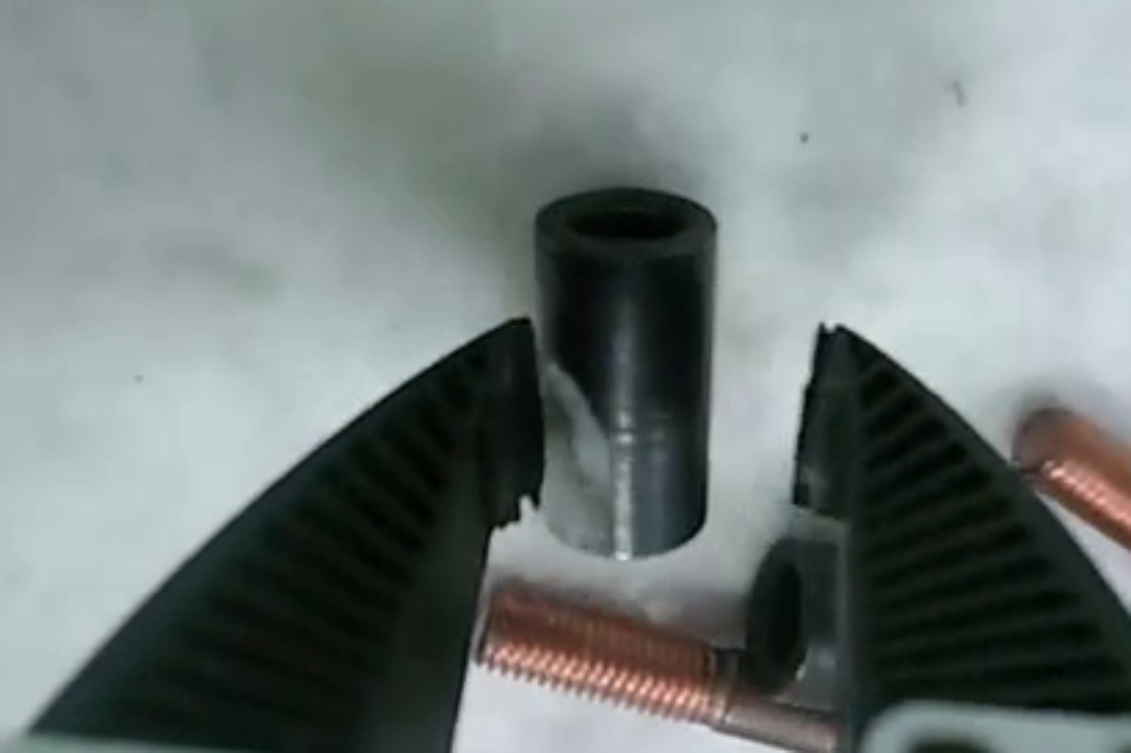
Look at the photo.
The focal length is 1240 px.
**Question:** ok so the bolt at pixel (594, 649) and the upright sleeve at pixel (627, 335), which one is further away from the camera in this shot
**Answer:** The bolt.

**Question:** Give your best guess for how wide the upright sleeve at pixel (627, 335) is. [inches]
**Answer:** About 0.7 in across.

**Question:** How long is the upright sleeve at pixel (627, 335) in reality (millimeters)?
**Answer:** I'd guess 40 mm.

